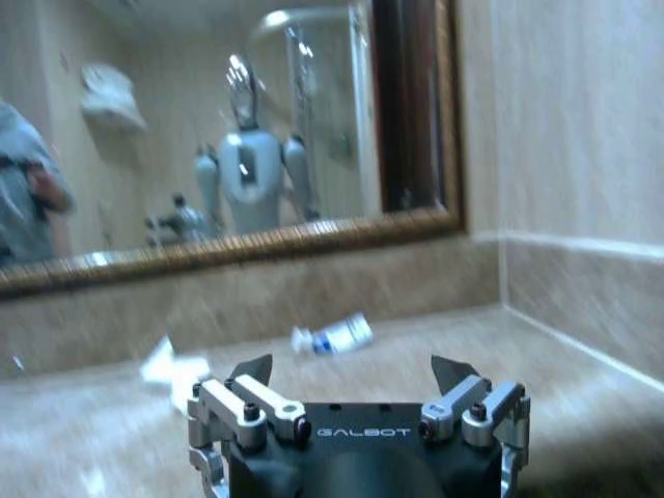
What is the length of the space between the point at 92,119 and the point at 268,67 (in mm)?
1034

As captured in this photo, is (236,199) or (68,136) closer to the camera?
(236,199)

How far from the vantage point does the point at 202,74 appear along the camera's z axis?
2290mm

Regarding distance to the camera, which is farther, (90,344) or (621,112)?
(90,344)

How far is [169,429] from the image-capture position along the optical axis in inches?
18.78

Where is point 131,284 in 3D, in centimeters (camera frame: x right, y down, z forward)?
(-42.4, 4.4, 69.9)

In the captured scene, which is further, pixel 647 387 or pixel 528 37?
pixel 528 37

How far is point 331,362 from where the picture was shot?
603 millimetres

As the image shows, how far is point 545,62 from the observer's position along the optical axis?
1.891 feet

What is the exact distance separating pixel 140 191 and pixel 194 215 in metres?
1.22

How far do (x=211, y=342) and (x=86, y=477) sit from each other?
305 millimetres

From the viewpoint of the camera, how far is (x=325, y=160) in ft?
7.49

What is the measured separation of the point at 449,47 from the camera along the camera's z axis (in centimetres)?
71.2

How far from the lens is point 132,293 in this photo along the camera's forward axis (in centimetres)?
69.9

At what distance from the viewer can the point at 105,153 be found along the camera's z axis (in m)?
1.98

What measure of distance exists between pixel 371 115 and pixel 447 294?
952 mm

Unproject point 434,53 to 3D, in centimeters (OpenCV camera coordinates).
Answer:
(20.3, -31.3, 68.9)

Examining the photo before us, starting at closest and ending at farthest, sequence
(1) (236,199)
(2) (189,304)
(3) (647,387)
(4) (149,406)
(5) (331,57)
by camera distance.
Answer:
(3) (647,387) < (4) (149,406) < (2) (189,304) < (1) (236,199) < (5) (331,57)

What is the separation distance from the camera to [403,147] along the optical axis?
1476 mm

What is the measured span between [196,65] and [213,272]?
200.2 centimetres

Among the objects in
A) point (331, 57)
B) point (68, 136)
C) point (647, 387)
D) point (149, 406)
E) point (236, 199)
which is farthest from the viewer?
point (331, 57)

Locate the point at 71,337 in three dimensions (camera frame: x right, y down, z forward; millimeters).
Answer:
(-556, 128, 706)

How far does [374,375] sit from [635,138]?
0.43 meters
